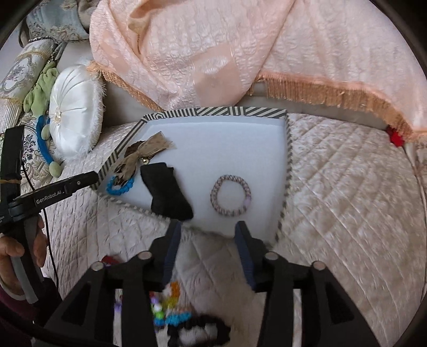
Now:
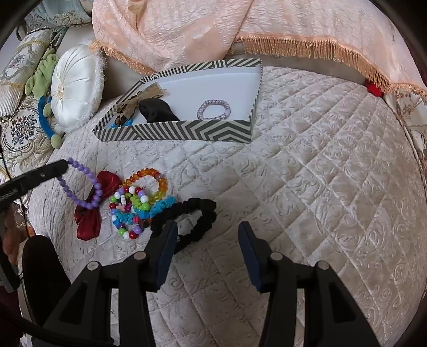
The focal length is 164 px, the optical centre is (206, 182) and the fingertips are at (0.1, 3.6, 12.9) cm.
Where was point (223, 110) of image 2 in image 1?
[242, 195]
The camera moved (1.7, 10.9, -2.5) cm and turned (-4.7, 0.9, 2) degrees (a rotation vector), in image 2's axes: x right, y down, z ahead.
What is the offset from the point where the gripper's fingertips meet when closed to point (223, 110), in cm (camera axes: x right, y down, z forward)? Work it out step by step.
In image 1: (242, 195)
Lens distortion: too large to triangulate
Depth by eye ≈ 23.5 cm
Right of the camera ≈ 2.7 cm
Down from the camera ≈ -11.2 cm
From the fingertips = (right, down, depth) - fingertips = (2.7, -11.2, 23.5) - (0.1, 3.6, 12.9) = (2.6, -14.8, 10.6) cm
Between the fingers? no
